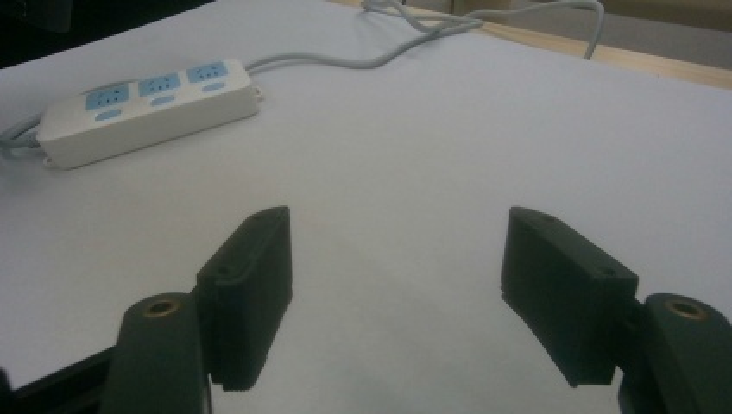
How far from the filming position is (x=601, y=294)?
7.0cm

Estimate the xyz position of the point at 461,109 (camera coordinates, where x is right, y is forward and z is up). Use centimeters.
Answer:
(8.4, 32.6, 8.5)

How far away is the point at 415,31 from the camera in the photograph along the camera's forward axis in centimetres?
44.5

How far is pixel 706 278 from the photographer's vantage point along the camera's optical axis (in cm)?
20.2

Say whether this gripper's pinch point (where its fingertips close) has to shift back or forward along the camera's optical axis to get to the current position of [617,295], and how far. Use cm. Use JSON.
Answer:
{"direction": "back", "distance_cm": 4.2}

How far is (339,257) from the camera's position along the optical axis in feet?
0.724

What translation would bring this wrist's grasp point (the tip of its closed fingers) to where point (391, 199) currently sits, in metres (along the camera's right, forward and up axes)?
(0.008, 0.140, 0.011)

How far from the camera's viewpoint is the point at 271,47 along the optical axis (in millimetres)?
434

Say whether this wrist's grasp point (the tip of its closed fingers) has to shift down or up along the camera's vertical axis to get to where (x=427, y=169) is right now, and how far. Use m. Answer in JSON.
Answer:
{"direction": "up", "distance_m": 0.033}

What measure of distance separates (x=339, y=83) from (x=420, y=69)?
3.33 inches

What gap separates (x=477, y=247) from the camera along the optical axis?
222 millimetres

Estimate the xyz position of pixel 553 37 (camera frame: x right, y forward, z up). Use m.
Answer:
(0.220, 0.436, 0.198)

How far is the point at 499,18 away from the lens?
0.490 m

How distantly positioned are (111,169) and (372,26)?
33.2 cm

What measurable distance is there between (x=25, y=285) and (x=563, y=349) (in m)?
0.277

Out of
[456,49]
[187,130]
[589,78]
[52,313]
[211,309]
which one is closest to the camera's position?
[211,309]

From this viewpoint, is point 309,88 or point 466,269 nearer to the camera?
point 466,269

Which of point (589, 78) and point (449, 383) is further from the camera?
point (589, 78)

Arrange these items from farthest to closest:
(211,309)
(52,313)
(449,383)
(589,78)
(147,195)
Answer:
1. (589,78)
2. (147,195)
3. (52,313)
4. (449,383)
5. (211,309)

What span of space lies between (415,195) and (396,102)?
0.393 ft

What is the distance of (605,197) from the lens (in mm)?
246

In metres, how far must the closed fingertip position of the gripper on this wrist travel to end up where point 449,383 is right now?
0.100

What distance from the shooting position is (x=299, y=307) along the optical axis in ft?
0.654

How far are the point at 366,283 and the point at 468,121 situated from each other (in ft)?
0.577

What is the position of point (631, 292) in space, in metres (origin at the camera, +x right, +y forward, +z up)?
(0.050, 0.070, -0.016)

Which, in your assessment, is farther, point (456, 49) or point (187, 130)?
point (456, 49)

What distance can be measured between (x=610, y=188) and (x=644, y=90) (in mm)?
153
